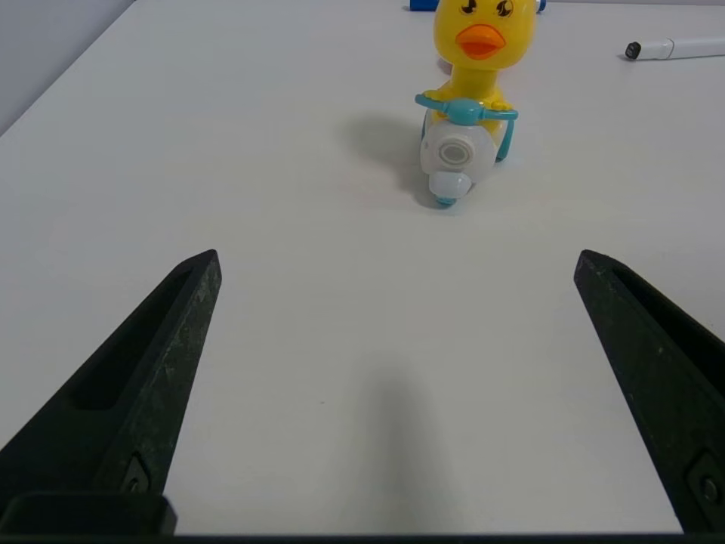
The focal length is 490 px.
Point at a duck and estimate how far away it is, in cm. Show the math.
Position in the image: (483, 31)
Edge pixels: (434, 41), (522, 56)
Size in the image = sqrt((522 - 434)^2 + (56 - 41)^2) = 89 px
Physical size: about 4.4 cm
Depth = focal length * physical size / size in the image = 490 * 4.4 / 89 = 24.2 cm
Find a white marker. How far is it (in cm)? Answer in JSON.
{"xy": [685, 47], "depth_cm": 43.5}
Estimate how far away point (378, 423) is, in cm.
18.8
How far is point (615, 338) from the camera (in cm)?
10.4
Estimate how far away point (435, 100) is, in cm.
26.5
